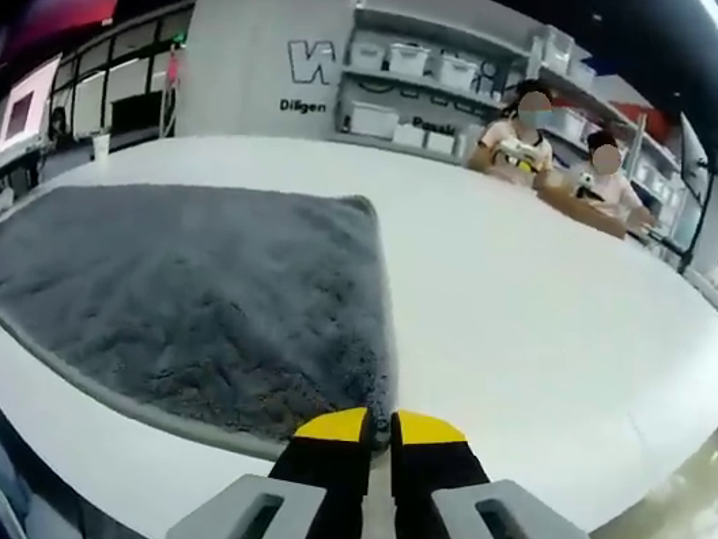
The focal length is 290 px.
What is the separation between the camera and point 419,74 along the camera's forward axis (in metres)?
1.762

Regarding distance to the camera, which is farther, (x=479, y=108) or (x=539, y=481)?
(x=479, y=108)

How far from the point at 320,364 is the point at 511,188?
1.051 m

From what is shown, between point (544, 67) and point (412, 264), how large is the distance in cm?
273.5

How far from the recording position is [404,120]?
2.512 metres

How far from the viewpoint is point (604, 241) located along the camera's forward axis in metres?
0.587

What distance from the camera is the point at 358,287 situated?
0.193m

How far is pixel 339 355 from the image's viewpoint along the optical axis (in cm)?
13.9

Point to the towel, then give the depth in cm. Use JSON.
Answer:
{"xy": [180, 301], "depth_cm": 15.2}

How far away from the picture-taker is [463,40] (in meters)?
1.808

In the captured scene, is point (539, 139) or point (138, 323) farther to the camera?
point (539, 139)

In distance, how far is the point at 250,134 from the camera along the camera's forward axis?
2557 millimetres

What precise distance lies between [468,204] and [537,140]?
43.94 inches

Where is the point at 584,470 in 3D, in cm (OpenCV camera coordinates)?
(11.6, 10.4, 8.6)

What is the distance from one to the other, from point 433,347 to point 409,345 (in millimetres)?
15

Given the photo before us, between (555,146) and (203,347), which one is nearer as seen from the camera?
(203,347)

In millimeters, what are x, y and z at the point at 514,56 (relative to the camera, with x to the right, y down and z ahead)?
(1347, -1922, 1752)

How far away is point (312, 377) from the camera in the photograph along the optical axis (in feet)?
0.415
